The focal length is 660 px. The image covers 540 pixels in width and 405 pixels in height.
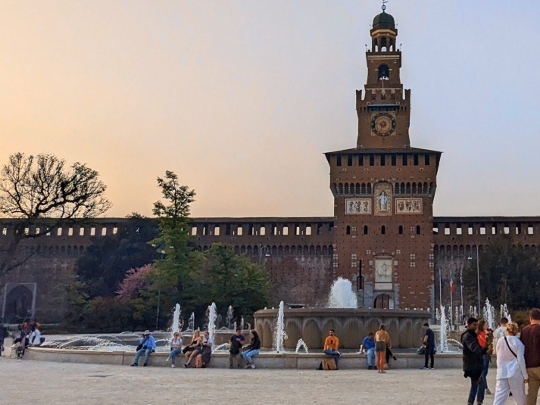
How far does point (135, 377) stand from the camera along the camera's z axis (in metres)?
13.7

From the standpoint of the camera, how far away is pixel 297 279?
171ft

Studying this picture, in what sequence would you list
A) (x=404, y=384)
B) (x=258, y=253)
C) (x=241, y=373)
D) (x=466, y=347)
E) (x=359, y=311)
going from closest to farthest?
(x=466, y=347) < (x=404, y=384) < (x=241, y=373) < (x=359, y=311) < (x=258, y=253)

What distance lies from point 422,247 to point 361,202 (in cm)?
599

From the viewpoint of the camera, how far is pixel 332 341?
15.2 m

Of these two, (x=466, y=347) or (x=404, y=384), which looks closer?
(x=466, y=347)

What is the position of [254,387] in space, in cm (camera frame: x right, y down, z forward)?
(-24, 321, 1160)

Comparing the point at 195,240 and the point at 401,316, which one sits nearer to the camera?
the point at 401,316

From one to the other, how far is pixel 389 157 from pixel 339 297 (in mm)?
13076

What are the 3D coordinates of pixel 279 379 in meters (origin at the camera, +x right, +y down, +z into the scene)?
(0.22, 3.46, 12.98)

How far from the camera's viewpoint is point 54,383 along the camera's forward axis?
41.4 feet

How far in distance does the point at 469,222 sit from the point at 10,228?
35576 millimetres

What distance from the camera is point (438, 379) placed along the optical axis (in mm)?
12530

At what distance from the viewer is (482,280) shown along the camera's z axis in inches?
1769

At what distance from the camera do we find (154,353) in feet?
56.1

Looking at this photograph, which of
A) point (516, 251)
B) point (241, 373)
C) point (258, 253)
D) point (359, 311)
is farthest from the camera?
point (258, 253)

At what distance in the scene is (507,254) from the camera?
145 feet

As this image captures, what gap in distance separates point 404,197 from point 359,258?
6049 millimetres

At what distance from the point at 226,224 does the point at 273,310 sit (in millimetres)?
34080

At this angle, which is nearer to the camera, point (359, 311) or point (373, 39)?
point (359, 311)

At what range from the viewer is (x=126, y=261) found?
50.9 m

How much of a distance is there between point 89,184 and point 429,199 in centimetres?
2466

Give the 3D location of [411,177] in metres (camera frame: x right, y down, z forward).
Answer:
(11.22, -1.98, 50.98)
